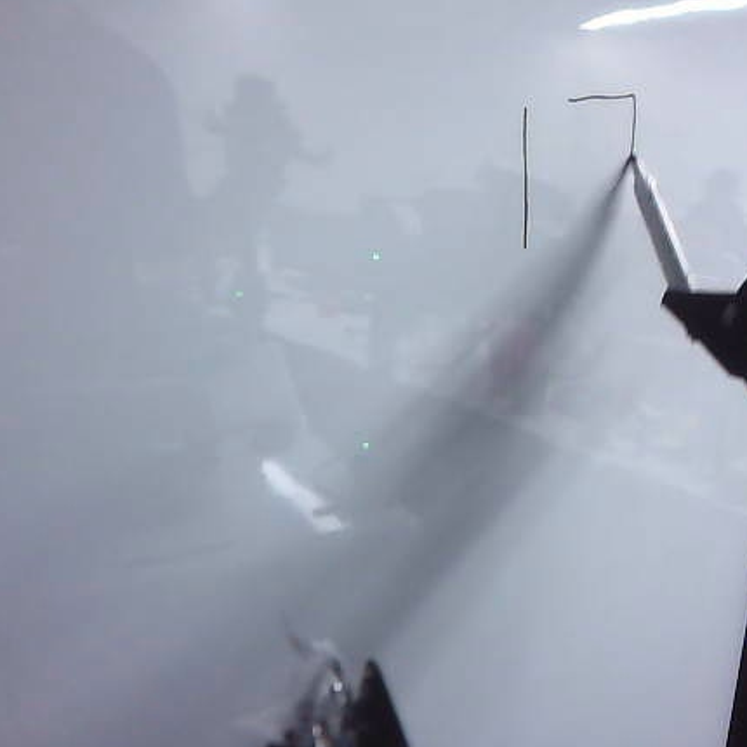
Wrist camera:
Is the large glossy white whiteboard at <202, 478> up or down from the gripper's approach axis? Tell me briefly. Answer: Go down.
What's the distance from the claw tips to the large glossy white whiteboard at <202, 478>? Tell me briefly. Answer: Close to 341 millimetres.
